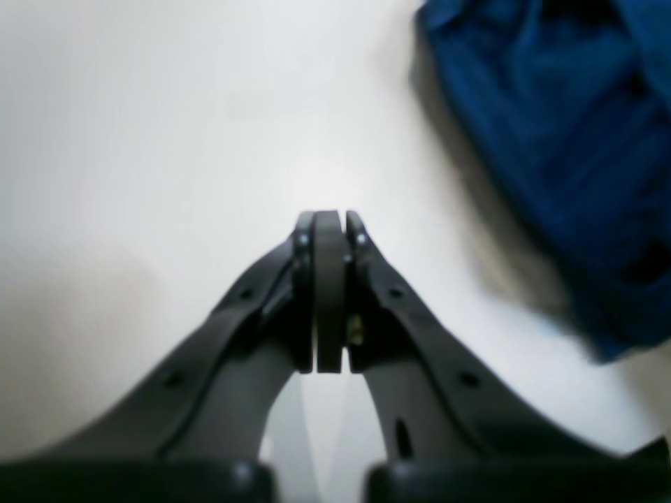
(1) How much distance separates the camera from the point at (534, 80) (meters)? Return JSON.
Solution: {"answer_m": 0.220}
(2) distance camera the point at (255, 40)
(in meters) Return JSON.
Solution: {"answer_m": 0.205}
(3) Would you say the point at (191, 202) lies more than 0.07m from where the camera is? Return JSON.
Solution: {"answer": true}
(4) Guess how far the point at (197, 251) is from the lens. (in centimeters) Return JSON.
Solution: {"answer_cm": 17.6}
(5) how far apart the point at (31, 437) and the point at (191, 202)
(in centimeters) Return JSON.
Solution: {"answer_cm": 11.8}
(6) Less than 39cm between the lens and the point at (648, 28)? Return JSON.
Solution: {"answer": true}
